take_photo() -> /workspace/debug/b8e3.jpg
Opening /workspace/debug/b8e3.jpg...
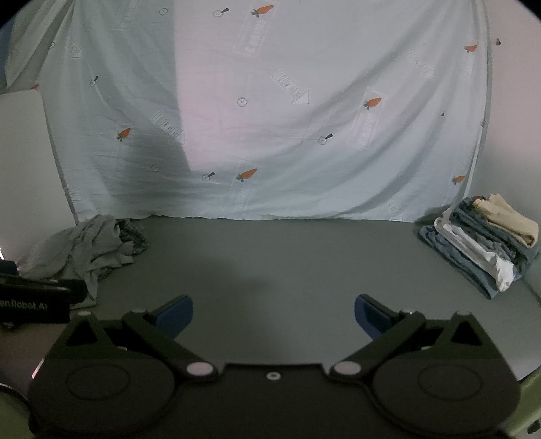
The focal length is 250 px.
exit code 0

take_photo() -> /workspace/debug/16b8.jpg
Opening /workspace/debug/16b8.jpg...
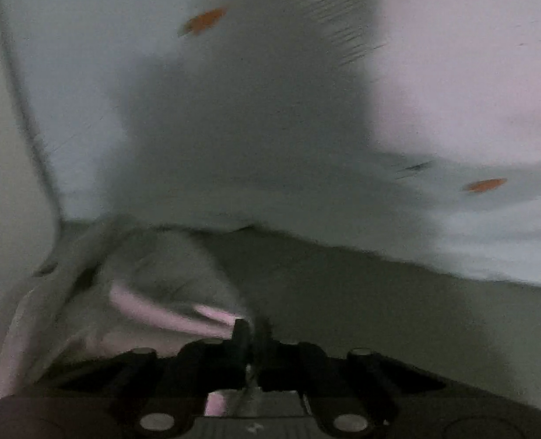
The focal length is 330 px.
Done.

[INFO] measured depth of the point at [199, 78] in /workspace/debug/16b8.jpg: 41.9 centimetres
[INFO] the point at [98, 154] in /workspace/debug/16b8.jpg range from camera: 50.0 centimetres
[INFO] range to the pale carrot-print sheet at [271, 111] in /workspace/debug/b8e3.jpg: 68.9 centimetres
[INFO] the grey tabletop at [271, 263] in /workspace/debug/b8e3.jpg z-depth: 63.2 centimetres
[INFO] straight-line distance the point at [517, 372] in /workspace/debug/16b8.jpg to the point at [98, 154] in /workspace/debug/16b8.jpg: 72.2 centimetres
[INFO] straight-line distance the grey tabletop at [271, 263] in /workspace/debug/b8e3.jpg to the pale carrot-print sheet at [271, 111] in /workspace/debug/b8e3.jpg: 44.6 centimetres
